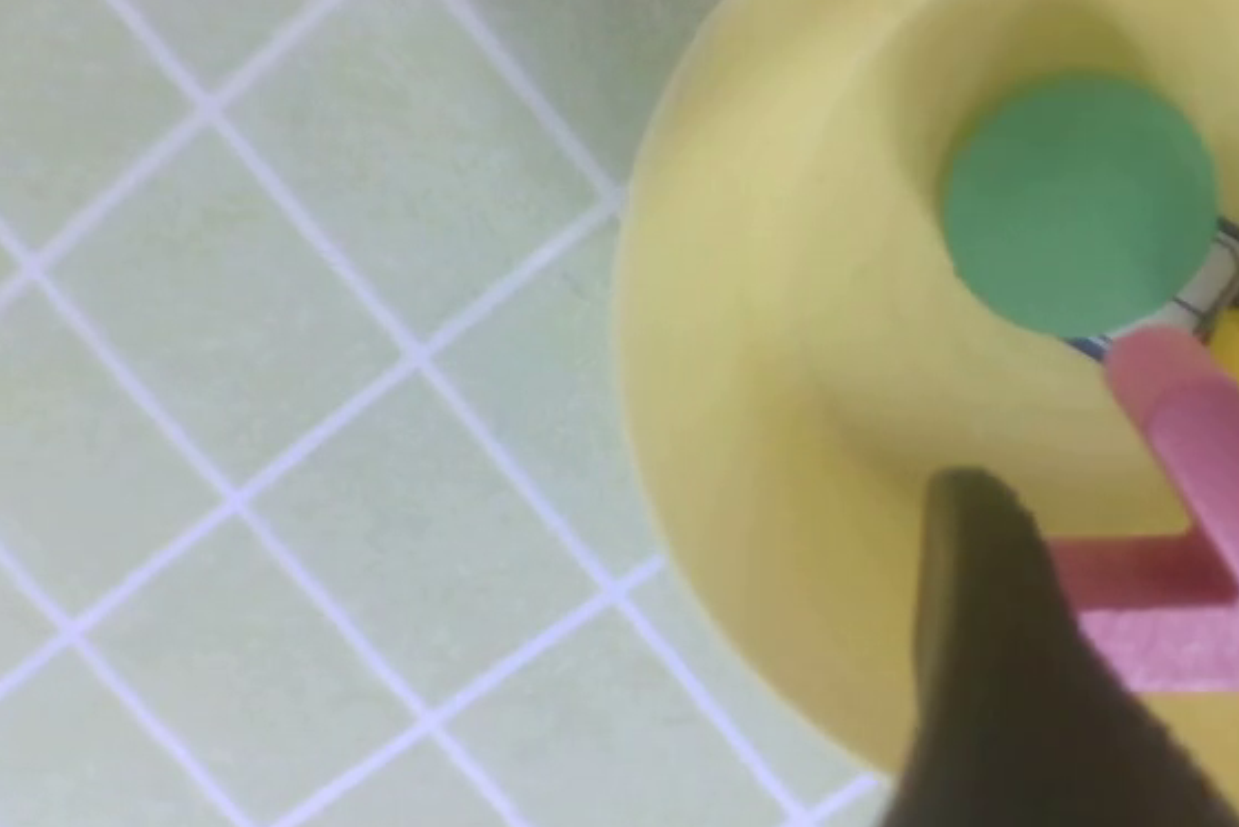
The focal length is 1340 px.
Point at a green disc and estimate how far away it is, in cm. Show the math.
Pixel: (1076, 202)
Endpoints: (981, 301), (1176, 107)
Apparent size = √((1176 - 981)² + (301 - 107)²) = 275 px
Real size ≈ 3.7 cm
Distance = focal length × real size / apparent size = 1340 × 3.7 / 275 = 18.0 cm
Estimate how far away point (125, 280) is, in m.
0.217
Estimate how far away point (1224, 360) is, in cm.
18.7
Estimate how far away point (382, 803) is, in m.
0.239
